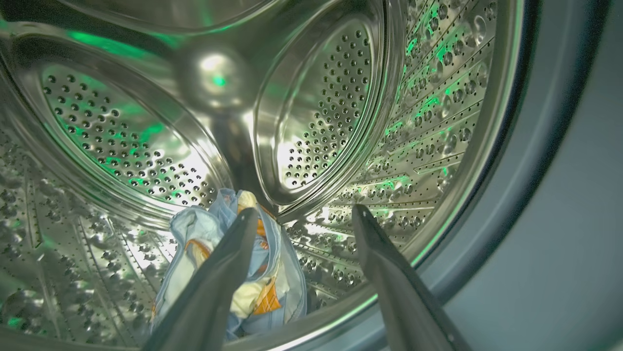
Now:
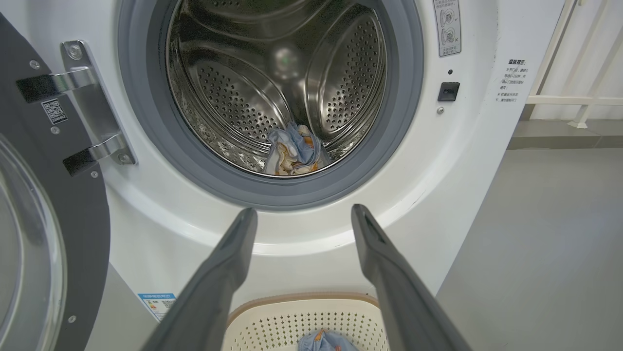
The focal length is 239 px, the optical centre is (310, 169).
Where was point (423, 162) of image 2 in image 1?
out of view
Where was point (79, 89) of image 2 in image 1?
out of view
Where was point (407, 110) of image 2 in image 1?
out of view
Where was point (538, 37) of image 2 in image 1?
out of view
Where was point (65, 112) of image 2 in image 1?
out of view
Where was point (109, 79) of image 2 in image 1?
out of view
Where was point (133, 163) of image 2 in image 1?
out of view
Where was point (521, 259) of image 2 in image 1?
out of view
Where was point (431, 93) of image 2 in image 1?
out of view
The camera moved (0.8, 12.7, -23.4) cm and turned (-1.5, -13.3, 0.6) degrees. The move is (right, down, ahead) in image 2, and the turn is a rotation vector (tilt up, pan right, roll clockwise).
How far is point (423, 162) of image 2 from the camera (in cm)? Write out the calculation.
Same point in image 1: out of view, so can't triangulate
Depth by eye ≈ 31.9 cm
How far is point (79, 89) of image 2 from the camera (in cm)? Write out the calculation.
Same point in image 1: out of view, so can't triangulate
Depth by eye ≈ 23.0 cm
